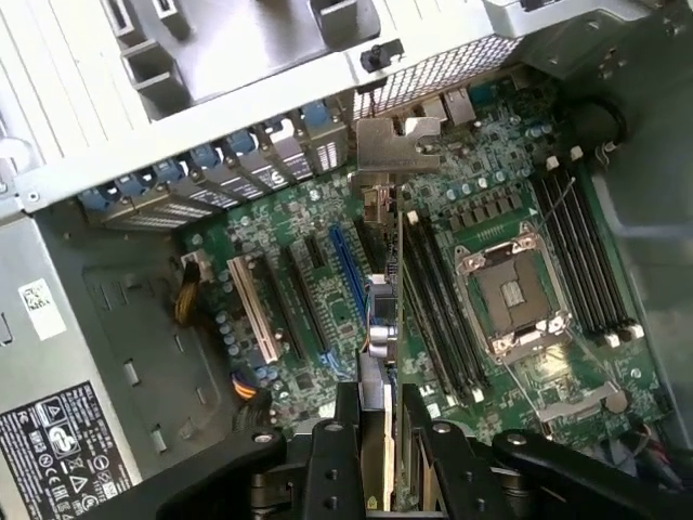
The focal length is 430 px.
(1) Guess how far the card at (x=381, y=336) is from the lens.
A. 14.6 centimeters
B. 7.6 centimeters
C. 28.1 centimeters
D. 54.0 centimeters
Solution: A
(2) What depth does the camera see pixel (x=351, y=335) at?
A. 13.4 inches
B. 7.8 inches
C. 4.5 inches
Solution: A
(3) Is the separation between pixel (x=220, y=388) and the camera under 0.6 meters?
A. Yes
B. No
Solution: A
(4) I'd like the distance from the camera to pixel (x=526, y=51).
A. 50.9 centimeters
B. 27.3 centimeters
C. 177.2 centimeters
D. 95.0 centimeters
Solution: B
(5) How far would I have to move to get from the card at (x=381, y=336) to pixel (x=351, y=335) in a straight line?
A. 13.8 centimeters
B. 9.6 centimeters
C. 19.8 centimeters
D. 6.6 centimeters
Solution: C
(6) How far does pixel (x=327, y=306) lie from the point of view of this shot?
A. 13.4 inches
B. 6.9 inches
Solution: A
